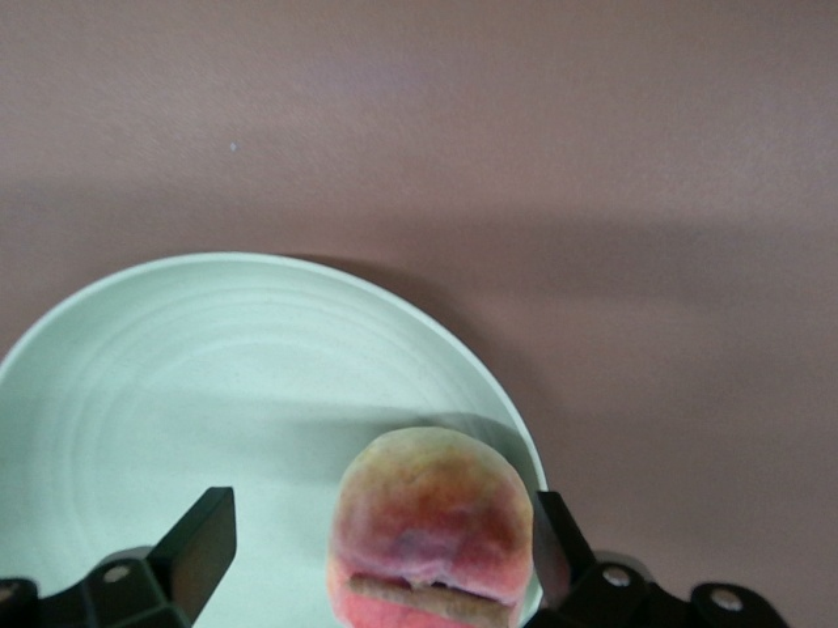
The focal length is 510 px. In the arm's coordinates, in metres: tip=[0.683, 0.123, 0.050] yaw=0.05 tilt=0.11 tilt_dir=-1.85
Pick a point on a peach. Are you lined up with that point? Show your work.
Peach: at (432, 537)
Spot straight below the gripper: (388, 500)
Offset right in the picture ~ 0.014 m
Offset up in the picture ~ -0.002 m
Picture right, in the arm's axes = (cos(yaw), sin(yaw)) = (cos(0.05), sin(0.05)) = (0.999, 0.050)
Picture up, in the arm's axes = (-sin(yaw), cos(yaw)) = (-0.050, 0.999)
Move = offset right * picture right + offset up * picture up = 0.014 * (0.999, 0.050) + (-0.002) * (-0.050, 0.999) = (0.014, -0.001) m
Goal = tip + move = (0.683, 0.123) + (0.014, -0.001) = (0.697, 0.122) m
Length of the move = sqrt(0.014**2 + (-0.001)**2) = 0.014 m
Lined up (within 0.02 m)? 0.014 < 0.02, so yes
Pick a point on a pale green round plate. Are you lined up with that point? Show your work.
Pale green round plate: at (242, 372)
Spot straight below the gripper: (388, 500)
Offset right in the picture ~ -0.063 m
Offset up in the picture ~ 0.028 m
Picture right, in the arm's axes = (cos(yaw), sin(yaw)) = (cos(0.05), sin(0.05)) = (0.999, 0.050)
Picture up, in the arm's axes = (-sin(yaw), cos(yaw)) = (-0.050, 0.999)
Move = offset right * picture right + offset up * picture up = -0.063 * (0.999, 0.050) + 0.028 * (-0.050, 0.999) = (-0.064, 0.025) m
Goal = tip + move = (0.683, 0.123) + (-0.064, 0.025) = (0.619, 0.148) m
Length of the move = sqrt((-0.064)**2 + 0.025**2) = 0.069 m
Lined up (within 0.02 m)? 0.069 >= 0.02, so no
